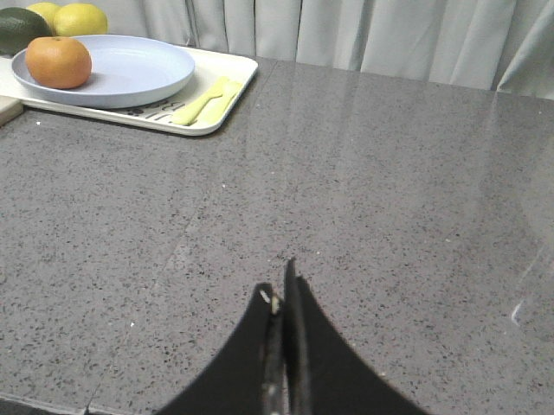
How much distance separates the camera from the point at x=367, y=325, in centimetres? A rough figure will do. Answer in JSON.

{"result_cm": 30}

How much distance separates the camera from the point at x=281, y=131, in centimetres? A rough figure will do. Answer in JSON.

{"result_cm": 52}

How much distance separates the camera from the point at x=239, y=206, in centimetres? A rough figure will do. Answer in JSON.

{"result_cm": 39}

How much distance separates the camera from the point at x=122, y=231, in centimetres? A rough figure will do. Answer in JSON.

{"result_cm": 35}

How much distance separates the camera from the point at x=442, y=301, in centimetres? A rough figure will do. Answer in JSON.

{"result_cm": 32}

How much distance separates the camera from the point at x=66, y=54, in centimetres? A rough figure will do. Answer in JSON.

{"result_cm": 51}

